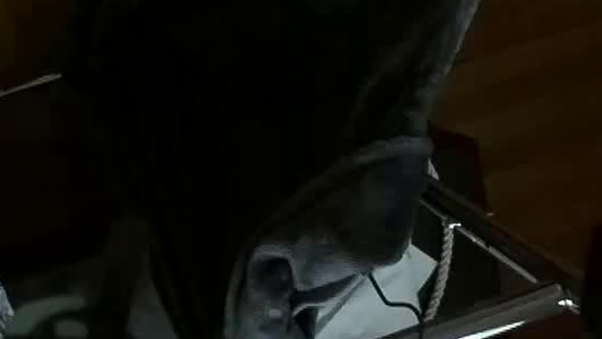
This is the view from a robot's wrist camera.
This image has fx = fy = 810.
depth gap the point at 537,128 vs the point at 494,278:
48 cm
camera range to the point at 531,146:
151 cm
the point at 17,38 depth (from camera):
122 cm
